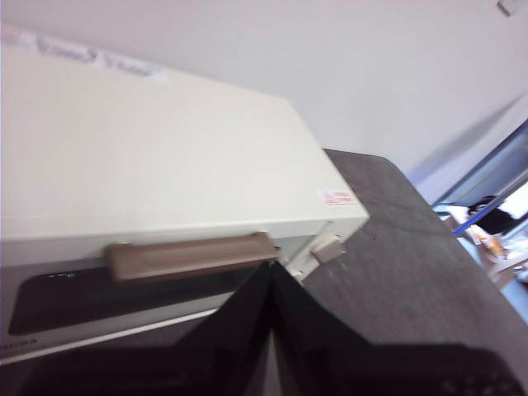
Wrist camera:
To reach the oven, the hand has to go left.
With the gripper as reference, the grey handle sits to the left.
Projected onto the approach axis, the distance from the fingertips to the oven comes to 18.2 centimeters.
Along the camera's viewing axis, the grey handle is 26.1 centimeters out.
